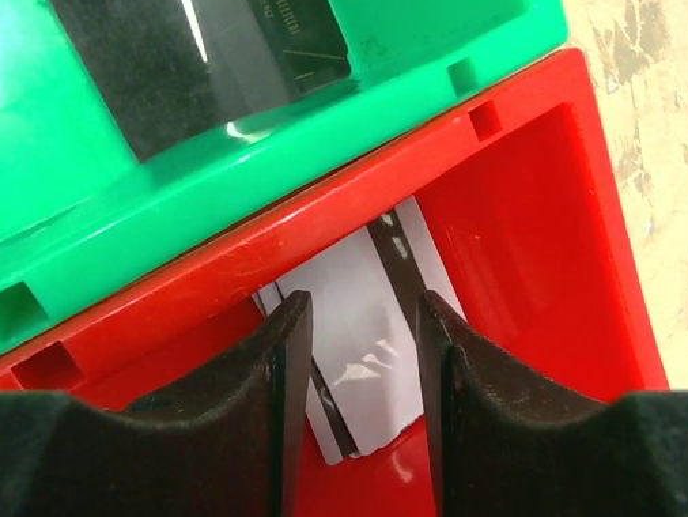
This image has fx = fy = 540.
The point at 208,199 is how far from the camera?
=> 3.3 inches.
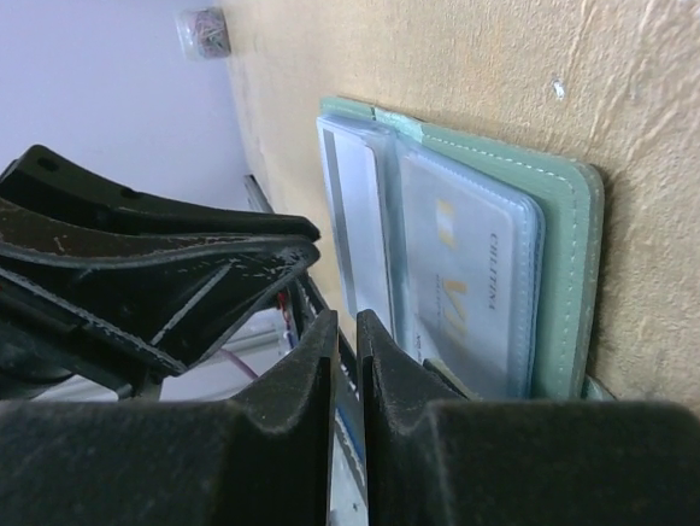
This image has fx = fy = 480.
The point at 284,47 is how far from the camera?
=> 11.2 inches.
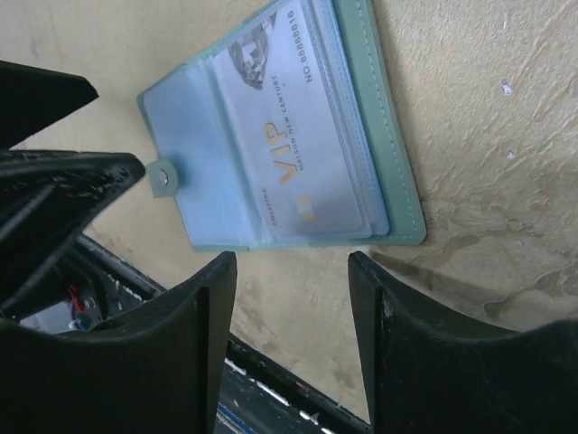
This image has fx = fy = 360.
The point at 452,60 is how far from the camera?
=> 4.3 inches.
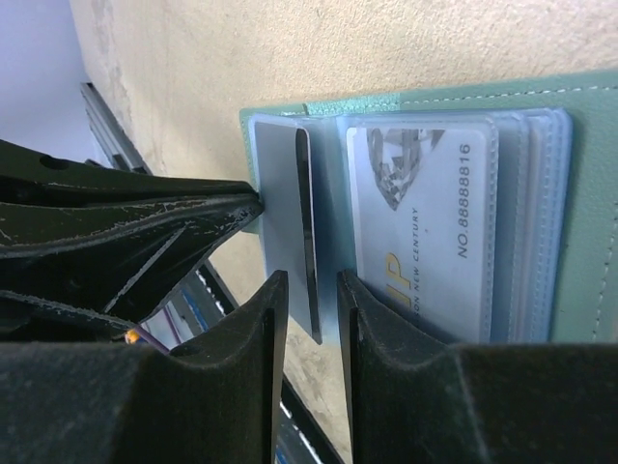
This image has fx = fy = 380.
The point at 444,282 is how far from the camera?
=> 3.8 inches.
